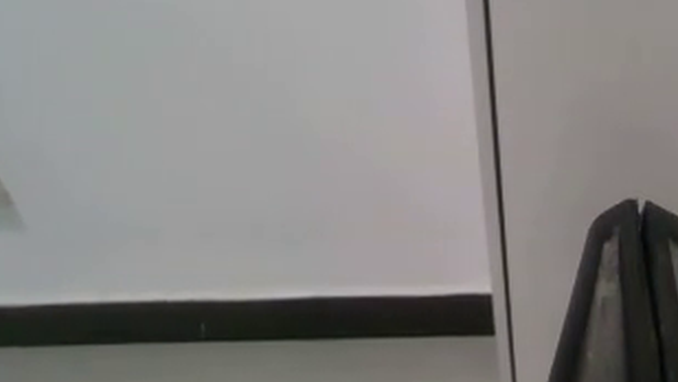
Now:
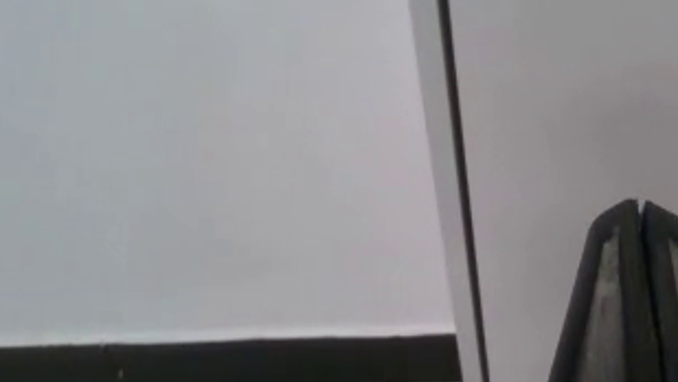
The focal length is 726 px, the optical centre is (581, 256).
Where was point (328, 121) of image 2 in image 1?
[383, 122]
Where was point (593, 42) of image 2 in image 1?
[588, 80]
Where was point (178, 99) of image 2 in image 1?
[271, 105]
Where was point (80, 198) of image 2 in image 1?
[187, 182]
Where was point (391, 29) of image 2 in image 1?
[436, 54]
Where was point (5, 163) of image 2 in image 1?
[133, 154]
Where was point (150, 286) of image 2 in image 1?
[234, 253]
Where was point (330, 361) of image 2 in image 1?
[374, 315]
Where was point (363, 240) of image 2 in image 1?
[405, 215]
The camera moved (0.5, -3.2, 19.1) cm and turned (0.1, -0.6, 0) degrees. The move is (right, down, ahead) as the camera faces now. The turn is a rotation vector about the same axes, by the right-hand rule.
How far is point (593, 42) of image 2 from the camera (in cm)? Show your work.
Match in image 1: (588, 80)
Lens distortion: small
Corrected for the turn = (588, 80) rotated by (-0.1, 0.6, 0) degrees = (596, 81)
Disparity in y = 81 - 42 = 39 px
Pixels from centre = 81 - 256 = -175 px
Depth = (focal length * move down - pixels from centre * move ahead) / disparity = (726 * (-3.2) - (-175) * 19.1) / 39 = (-2323.2 - (-3342.5)) / 39 = 1019.3 / 39 = 26.1 cm
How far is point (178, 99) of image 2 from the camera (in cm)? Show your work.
Match in image 1: (271, 105)
Lens distortion: small
Corrected for the turn = (271, 105) rotated by (-0.1, 0.6, 0) degrees = (280, 107)
Disparity in x = 280 - 178 = 102 px
Pixels from centre = 280 - 581 = -301 px
Depth = (focal length * move right - pixels from centre * move ahead) / disparity = (726 * 0.5 - (-301) * 19.1) / 102 = (363 - (-5749.1)) / 102 = 6112.1 / 102 = 59.9 cm
